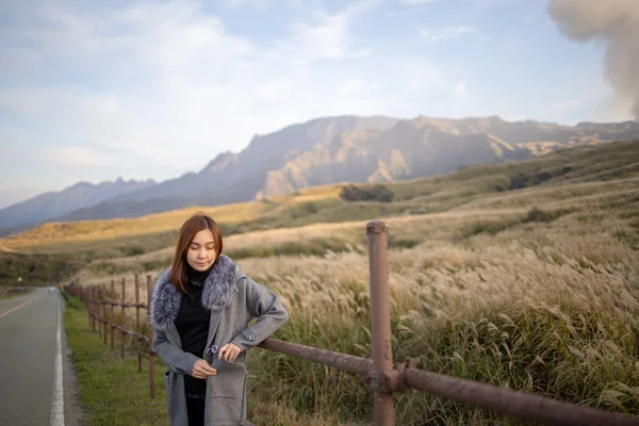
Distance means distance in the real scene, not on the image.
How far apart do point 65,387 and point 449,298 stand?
6.21 metres

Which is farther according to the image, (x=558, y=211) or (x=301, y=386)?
(x=558, y=211)

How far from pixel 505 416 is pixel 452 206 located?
59097mm

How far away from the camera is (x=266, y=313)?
302 centimetres

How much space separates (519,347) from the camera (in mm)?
4836

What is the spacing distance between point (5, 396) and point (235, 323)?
6.14 metres

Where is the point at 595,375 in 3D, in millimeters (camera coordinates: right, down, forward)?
(2420, 1422, 4027)

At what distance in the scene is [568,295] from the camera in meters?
5.08

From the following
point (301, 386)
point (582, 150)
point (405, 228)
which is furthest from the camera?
point (582, 150)

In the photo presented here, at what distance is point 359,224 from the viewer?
141 ft

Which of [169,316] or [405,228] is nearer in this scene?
[169,316]

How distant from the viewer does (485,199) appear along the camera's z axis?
55.4 meters

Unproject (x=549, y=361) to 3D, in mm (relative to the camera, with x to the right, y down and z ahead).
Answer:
(2361, 1528, 4730)

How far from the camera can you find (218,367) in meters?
2.86

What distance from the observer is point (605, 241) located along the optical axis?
921cm

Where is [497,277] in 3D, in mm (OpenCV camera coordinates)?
(2385, 861, 6148)

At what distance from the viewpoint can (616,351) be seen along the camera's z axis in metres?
4.12

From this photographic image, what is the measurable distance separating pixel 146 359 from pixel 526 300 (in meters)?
7.84

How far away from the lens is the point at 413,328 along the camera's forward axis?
19.2 ft

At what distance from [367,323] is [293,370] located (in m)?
1.30

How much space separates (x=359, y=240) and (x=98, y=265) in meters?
26.5

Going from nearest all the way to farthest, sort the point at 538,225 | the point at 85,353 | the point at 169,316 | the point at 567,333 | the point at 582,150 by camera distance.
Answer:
the point at 169,316 → the point at 567,333 → the point at 85,353 → the point at 538,225 → the point at 582,150

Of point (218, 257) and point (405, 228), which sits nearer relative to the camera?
point (218, 257)
